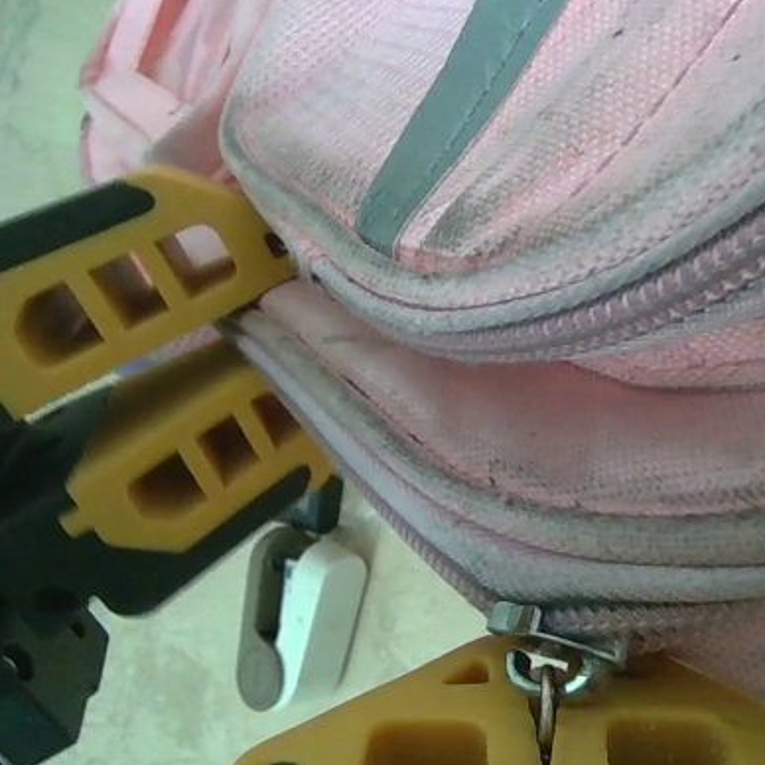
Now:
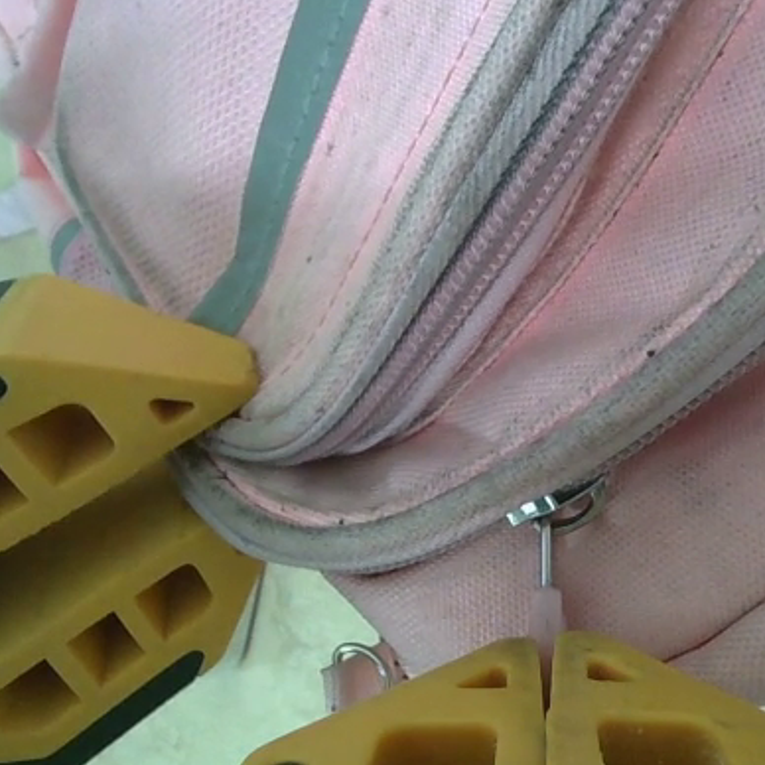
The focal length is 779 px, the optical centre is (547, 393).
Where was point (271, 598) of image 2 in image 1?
[372, 622]
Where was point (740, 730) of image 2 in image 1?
on the gripper
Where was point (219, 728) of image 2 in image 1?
hidden
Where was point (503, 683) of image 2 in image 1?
on the gripper
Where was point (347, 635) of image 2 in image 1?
hidden
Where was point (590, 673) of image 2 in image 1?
on the gripper
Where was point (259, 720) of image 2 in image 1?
hidden
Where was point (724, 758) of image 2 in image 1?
on the gripper
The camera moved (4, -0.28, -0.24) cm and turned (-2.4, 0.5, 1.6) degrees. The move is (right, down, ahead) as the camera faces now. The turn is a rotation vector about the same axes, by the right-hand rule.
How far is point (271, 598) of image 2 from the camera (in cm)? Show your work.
Same point in image 1: (372, 622)
Lens distortion: small
Without the rotation = (372, 622) rotated by (2.4, -0.5, -1.6) degrees = (373, 592)
Parallax in x = 373 - 271 = 102 px
Pixels from centre = 373 - 547 = -174 px
Depth = (focal length * move right - pixels from centre * move ahead) / parallax = (779 * 4 - (-174) * (-0.24)) / 102 = (3116 - 41.76) / 102 = 3074.24 / 102 = 30.1 cm
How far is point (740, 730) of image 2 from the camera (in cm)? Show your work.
Same point in image 1: it moves with the camera, so can't triangulate
Estimated depth ~ 6.9 cm
